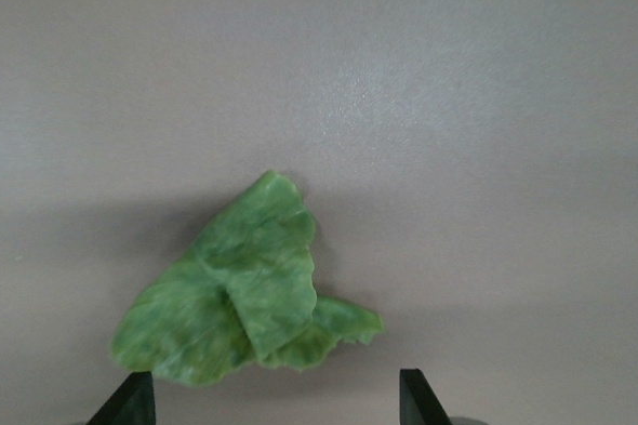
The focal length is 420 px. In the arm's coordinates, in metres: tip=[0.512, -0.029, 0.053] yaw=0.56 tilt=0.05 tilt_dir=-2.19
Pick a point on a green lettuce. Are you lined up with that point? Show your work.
Green lettuce: at (236, 303)
Where the gripper would land: (287, 327)
Gap right in the image ~ -0.026 m
Gap up in the image ~ 0.013 m
Image right, in the arm's axes = (cos(yaw), sin(yaw)) = (cos(0.56), sin(0.56)) = (0.847, 0.531)
Image up, in the arm's axes = (-sin(yaw), cos(yaw)) = (-0.531, 0.847)
Move = gap right * image right + gap up * image up = -0.026 * (0.847, 0.531) + 0.013 * (-0.531, 0.847) = (-0.029, -0.003) m
Goal = tip + move = (0.512, -0.029) + (-0.029, -0.003) = (0.483, -0.032) m
Length of the move = sqrt((-0.029)**2 + (-0.003)**2) = 0.029 m
Lined up (within 0.02 m)? 0.029 >= 0.02, so no
